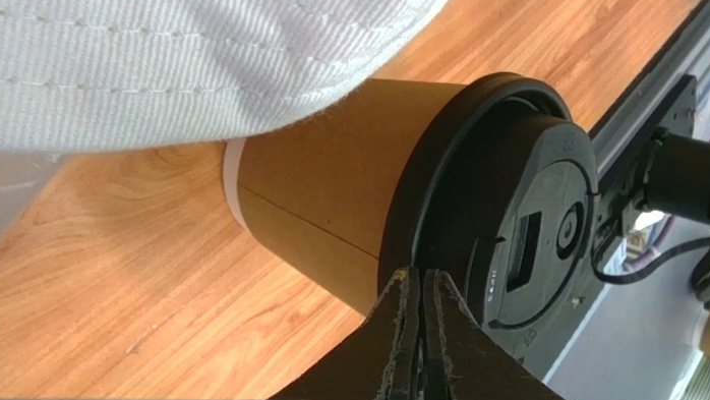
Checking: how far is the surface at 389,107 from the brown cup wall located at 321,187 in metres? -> 0.029 m.
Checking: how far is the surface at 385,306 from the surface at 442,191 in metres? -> 0.052 m.
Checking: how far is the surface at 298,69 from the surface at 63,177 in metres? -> 0.129 m.
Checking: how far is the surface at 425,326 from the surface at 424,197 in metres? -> 0.056 m.
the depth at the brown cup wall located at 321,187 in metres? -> 0.186 m.
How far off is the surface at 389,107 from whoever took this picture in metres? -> 0.180 m.
